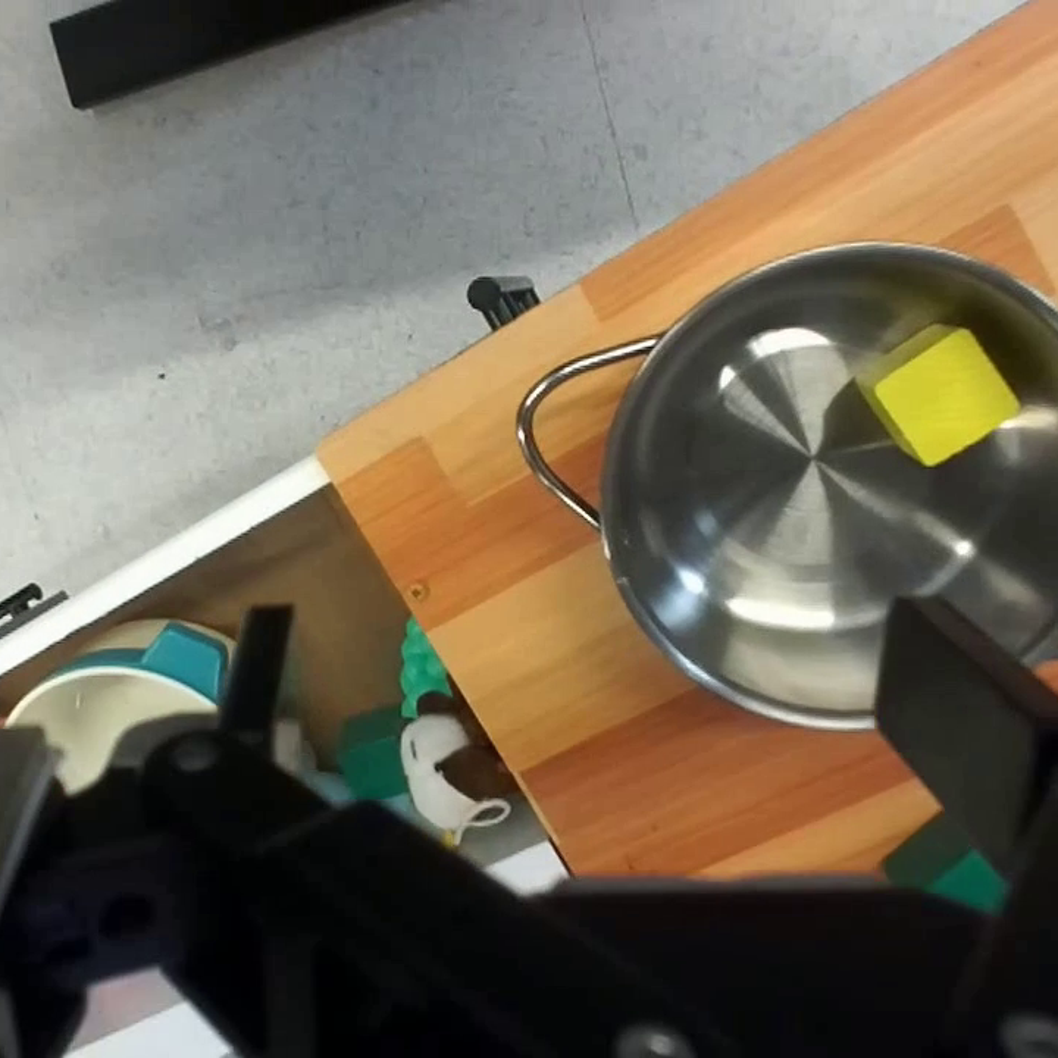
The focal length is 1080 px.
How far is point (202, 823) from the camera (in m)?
0.10
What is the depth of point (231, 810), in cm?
10.2
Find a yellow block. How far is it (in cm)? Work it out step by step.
Pixel: (942, 396)
Edges: (904, 346), (973, 442)
Apparent span = sqrt((973 - 904)^2 + (442 - 346)^2) = 118 px
Actual span ≈ 3.5 cm
Depth = focal length * actual span / apparent span = 1080 * 3.5 / 118 = 32.0 cm
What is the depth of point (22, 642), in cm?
44.2
